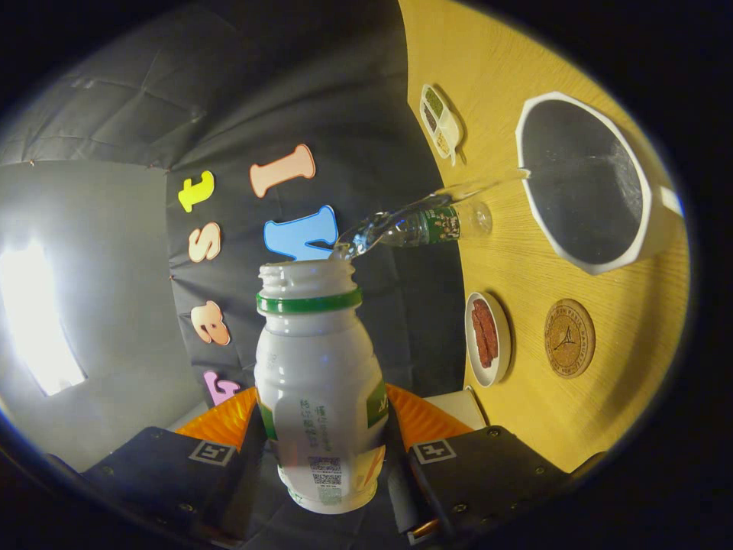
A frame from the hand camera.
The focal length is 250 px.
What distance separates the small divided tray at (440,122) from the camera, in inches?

14.1 inches.

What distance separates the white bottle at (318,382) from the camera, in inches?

3.1 inches.

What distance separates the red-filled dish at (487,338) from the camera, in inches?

14.0 inches.

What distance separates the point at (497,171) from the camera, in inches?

10.4 inches.

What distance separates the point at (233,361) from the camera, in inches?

37.1 inches.

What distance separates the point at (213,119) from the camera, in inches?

30.2 inches.

